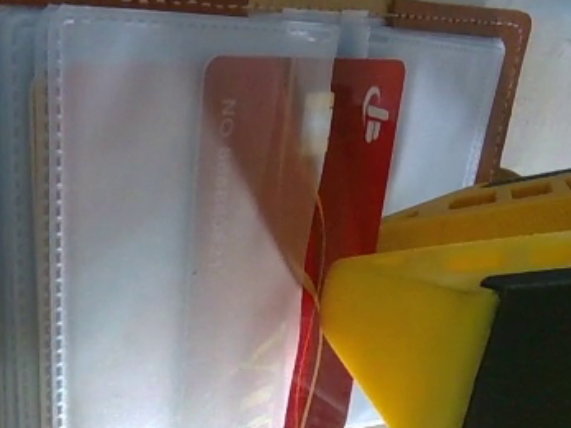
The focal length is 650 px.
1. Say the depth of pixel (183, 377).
Approximately 10.4 centimeters.
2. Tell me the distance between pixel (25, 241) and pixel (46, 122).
Just about 1.5 centimeters.
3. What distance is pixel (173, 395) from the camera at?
The camera is 10.3 centimeters from pixel (173, 395).
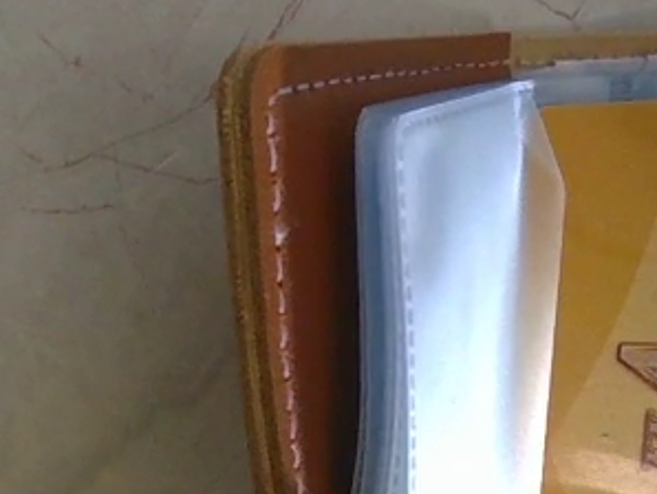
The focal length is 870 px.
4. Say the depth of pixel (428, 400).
Approximately 9.1 centimeters.
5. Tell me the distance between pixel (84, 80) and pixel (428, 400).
Just about 4.8 centimeters.
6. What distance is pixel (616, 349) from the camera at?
The camera is 12.3 centimeters from pixel (616, 349).
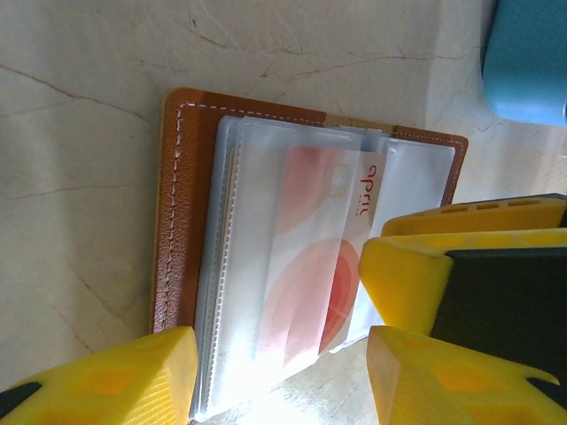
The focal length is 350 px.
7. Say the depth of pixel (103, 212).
Approximately 8.1 centimeters.
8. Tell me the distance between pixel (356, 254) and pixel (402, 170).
Just about 4.3 centimeters.
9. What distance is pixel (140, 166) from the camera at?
The camera is 8.4 centimeters from pixel (140, 166).
